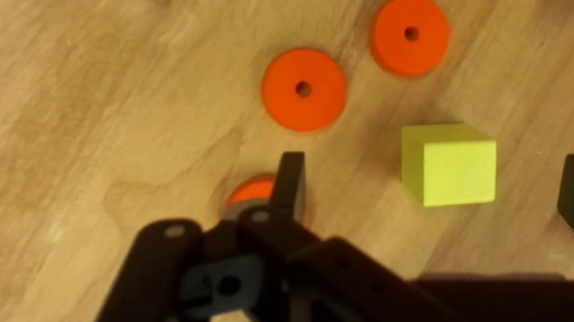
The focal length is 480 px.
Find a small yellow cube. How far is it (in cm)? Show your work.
Position in the image: (460, 172)
Opposite edges: (400, 165), (495, 165)
Apparent span = 495 - 400 = 95 px
Actual span ≈ 4.2 cm
Distance from the camera = focal length × actual span / apparent span = 480 × 4.2 / 95 = 21.2 cm
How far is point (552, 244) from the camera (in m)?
0.253
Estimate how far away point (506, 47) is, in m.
0.240
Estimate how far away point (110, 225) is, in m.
0.205
